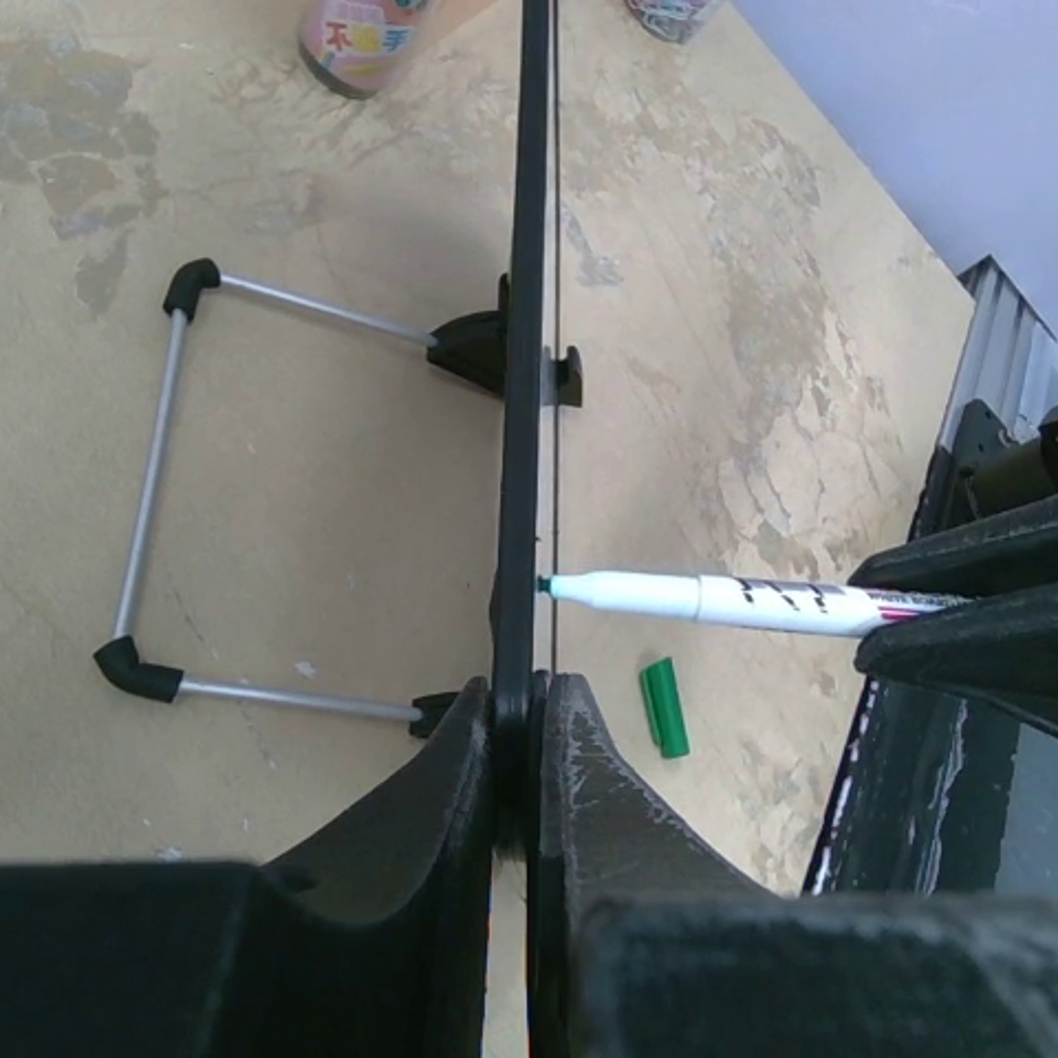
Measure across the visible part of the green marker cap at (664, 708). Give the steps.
Physical size ≈ 3.9 cm
Edge pixels: (655, 664), (674, 757)
Apparent size = √((674 - 655)² + (757 - 664)²) = 95 px
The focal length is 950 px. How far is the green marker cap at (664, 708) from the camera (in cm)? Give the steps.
Depth = focal length × physical size / apparent size = 950 × 3.9 / 95 = 39.0 cm
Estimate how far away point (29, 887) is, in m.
0.035
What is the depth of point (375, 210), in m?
0.411
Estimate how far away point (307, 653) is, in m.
0.319
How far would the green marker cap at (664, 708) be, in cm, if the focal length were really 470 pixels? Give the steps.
Depth = focal length × physical size / apparent size = 470 × 3.9 / 95 = 19.3 cm
